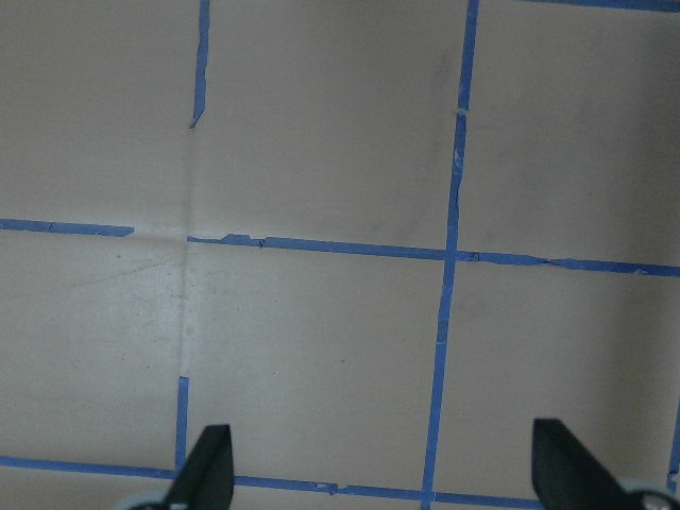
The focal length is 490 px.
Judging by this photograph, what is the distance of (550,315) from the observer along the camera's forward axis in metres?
0.47

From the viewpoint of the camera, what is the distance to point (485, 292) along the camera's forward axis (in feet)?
1.54

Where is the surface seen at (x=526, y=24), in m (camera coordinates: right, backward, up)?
(0.168, -0.449, 0.210)

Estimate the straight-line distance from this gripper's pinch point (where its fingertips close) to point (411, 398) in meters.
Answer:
0.34

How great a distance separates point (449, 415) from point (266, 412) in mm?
180

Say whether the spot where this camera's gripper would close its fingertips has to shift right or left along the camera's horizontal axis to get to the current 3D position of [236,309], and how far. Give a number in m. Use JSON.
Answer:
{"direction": "left", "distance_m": 0.114}

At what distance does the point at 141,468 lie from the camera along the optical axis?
49.4 centimetres

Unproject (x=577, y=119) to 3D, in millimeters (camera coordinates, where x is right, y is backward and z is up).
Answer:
(217, -455, 125)

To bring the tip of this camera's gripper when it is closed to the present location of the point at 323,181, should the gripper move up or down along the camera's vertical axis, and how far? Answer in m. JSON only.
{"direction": "up", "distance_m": 0.127}

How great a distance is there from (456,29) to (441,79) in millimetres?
46

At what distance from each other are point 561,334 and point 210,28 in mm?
437

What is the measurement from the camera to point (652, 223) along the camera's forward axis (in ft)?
1.51

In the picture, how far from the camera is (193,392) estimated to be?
1.596ft

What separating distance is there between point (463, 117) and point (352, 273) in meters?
0.18

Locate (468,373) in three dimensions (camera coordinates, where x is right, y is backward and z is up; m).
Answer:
(0.122, -0.478, -0.114)

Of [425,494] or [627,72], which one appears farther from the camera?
[425,494]

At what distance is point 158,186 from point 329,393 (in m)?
0.26

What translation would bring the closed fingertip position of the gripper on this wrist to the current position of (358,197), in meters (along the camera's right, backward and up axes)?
(0.004, -0.306, 0.112)

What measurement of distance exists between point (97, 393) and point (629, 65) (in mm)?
595

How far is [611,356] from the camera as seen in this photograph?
18.62 inches

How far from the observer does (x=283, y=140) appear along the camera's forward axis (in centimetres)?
46.3

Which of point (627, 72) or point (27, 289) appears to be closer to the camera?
point (627, 72)

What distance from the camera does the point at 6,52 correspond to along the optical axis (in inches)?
18.19

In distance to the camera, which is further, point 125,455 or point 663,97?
point 125,455

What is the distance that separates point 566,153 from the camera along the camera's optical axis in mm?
458
